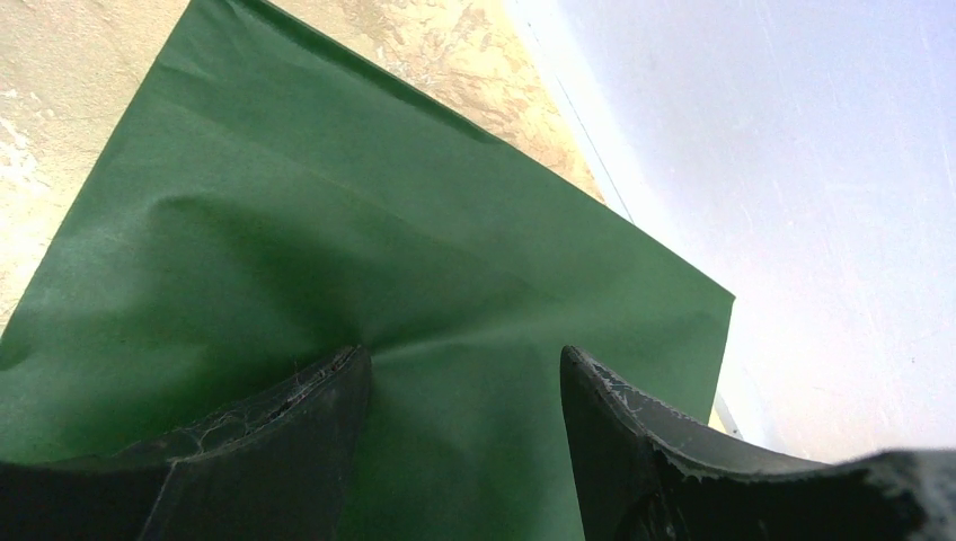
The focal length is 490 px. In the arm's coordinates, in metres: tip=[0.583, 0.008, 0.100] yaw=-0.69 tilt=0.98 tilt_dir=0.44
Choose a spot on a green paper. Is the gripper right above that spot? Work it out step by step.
Green paper: at (307, 219)
Going straight down, the gripper lands at: (428, 345)
Gap right in the image ≈ -0.040 m
Gap up in the image ≈ 0.041 m
Image right, in the arm's axes = (cos(yaw), sin(yaw)) = (cos(-0.69), sin(-0.69)) = (0.771, -0.637)
Image up, in the arm's axes = (-sin(yaw), cos(yaw)) = (0.637, 0.771)
Move = gap right · image right + gap up · image up = -0.040 · (0.771, -0.637) + 0.041 · (0.637, 0.771) = (-0.005, 0.057) m
Goal = tip + move = (0.583, 0.008) + (-0.005, 0.057) = (0.578, 0.065) m
Length of the move = √((-0.005)² + 0.057²) = 0.057 m
Lined up (within 0.02 m)? 0.057 ≥ 0.02, so no
